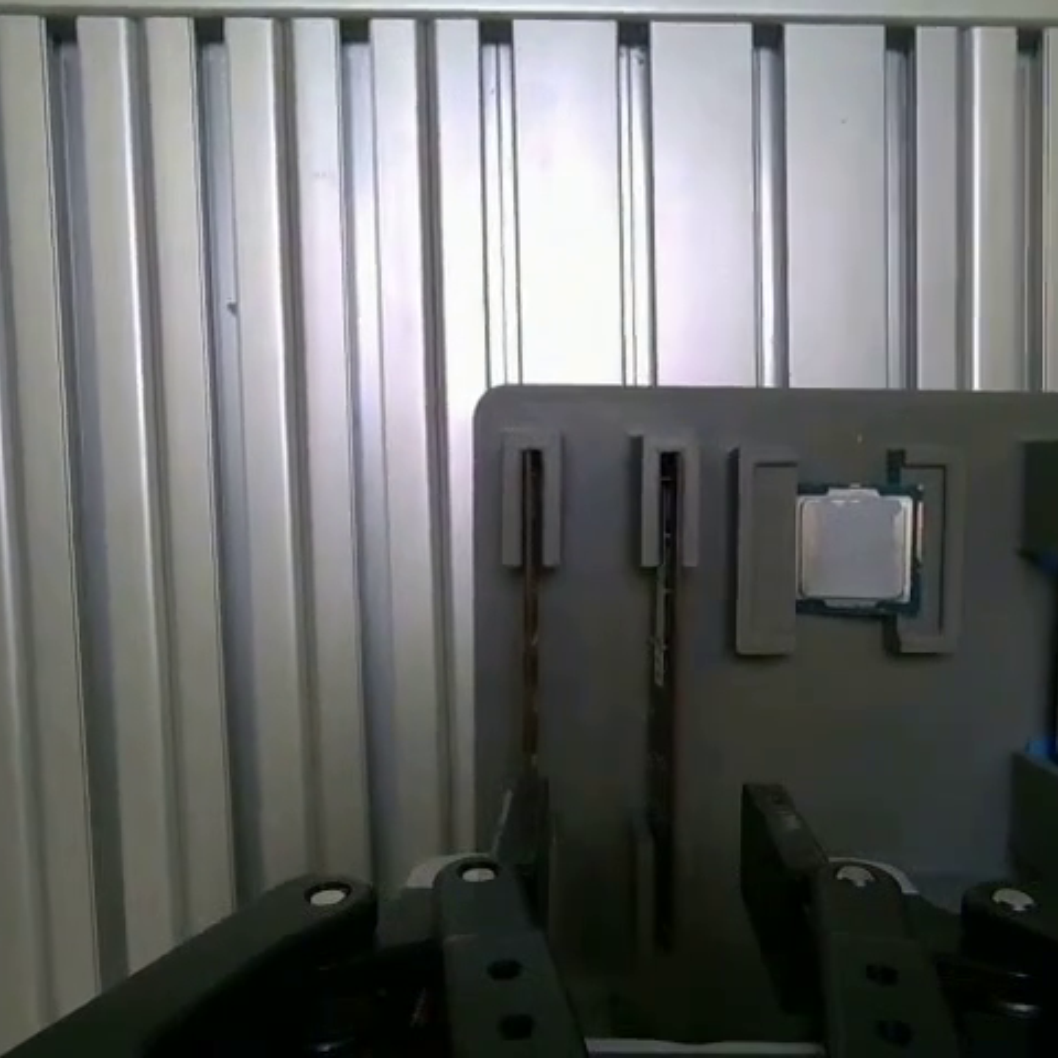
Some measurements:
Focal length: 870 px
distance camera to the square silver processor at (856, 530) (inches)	9.5
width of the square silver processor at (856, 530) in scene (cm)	3.1
